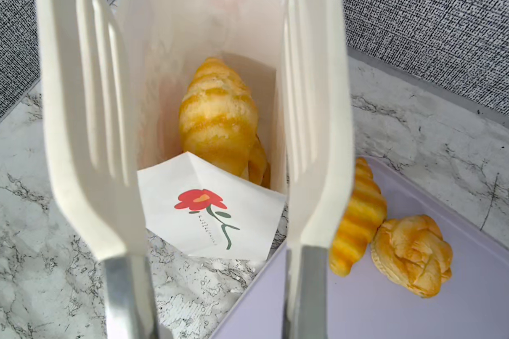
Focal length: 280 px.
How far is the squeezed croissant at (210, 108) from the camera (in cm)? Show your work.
Physical size ≈ 5.9 cm
Edge pixels: (183, 96), (256, 131)
Size in pixels = √((256 - 183)² + (131 - 96)²) = 81 px
Distance = focal length · physical size / size in pixels = 280 · 5.9 / 81 = 20.4 cm
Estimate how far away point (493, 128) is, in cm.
41.7
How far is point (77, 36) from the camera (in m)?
0.072
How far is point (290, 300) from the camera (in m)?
0.070
